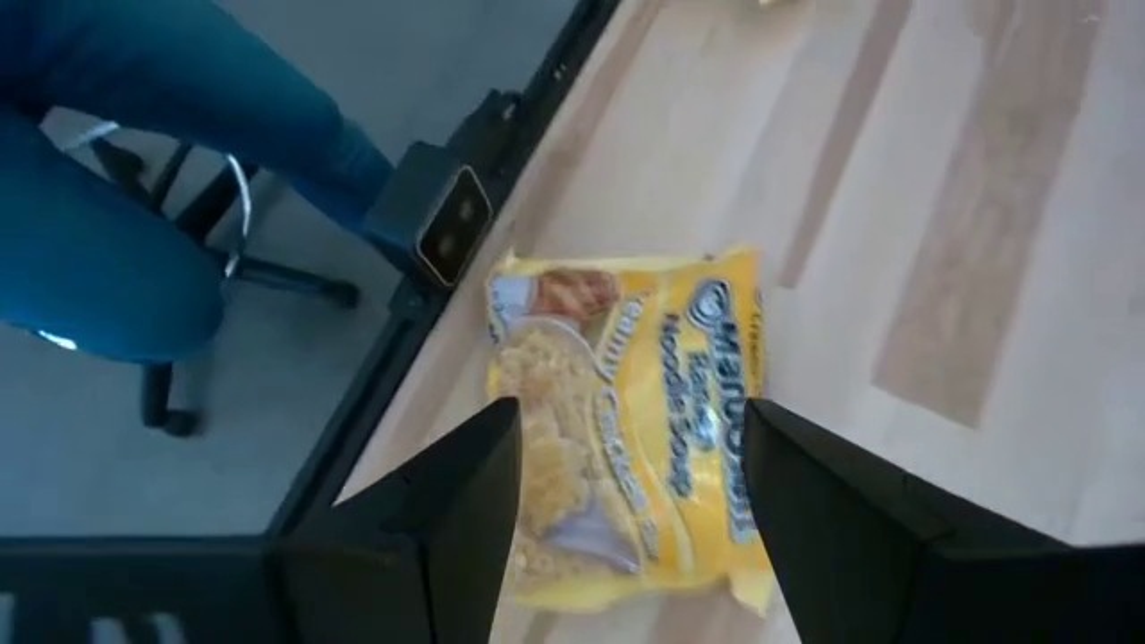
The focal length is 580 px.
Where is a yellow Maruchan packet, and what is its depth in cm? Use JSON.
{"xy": [627, 333], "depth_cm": 22.7}
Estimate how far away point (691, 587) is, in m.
0.22
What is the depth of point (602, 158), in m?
0.29
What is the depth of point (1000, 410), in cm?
24.5
